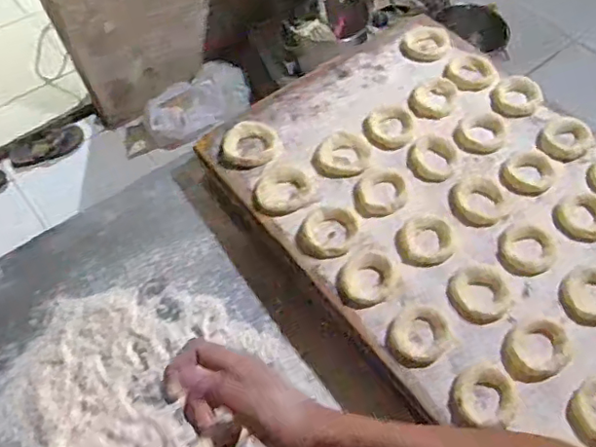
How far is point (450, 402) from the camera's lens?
1.787 ft

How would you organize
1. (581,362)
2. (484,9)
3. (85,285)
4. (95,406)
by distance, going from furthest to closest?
(484,9) → (85,285) → (95,406) → (581,362)

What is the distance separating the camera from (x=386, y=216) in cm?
66.6

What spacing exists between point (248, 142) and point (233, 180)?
2.46 inches

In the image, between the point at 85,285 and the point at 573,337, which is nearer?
the point at 573,337

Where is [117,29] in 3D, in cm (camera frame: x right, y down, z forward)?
(-60.8, -65.8, 196.5)

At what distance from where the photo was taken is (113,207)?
73.9 centimetres

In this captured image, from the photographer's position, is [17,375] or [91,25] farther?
[91,25]

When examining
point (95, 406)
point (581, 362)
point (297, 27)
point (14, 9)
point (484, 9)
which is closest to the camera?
point (581, 362)

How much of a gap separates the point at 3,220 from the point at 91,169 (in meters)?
0.32

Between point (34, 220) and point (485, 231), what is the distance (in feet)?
5.62

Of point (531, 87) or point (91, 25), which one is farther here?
point (91, 25)

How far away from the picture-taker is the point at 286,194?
2.252 ft

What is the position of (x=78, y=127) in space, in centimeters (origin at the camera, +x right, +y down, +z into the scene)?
(-77.7, -34.4, 207.6)

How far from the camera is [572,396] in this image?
0.53m

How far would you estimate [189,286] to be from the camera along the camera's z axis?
700 millimetres

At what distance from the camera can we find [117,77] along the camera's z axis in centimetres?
203.9

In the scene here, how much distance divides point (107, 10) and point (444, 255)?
1.69 m

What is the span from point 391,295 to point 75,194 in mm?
1651

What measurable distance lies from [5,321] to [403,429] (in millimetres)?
496

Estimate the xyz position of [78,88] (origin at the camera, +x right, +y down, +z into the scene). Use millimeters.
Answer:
(-777, -483, 2075)

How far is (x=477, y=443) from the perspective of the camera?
43.1 cm

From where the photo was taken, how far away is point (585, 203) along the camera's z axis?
656mm
